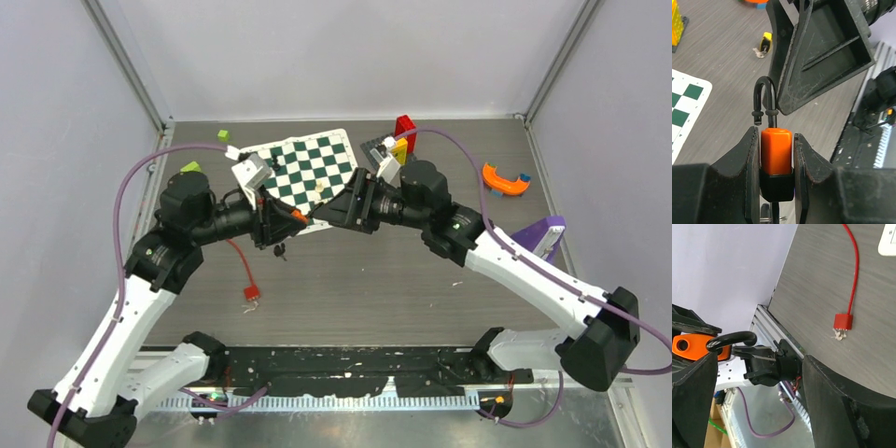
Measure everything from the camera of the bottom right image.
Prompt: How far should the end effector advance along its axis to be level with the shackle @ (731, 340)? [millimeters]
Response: 17 millimeters

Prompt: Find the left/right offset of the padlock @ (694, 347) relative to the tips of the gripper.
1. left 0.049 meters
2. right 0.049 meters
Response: 1

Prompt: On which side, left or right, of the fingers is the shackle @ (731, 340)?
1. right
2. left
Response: 2

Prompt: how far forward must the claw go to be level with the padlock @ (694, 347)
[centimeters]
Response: 1.5 centimeters

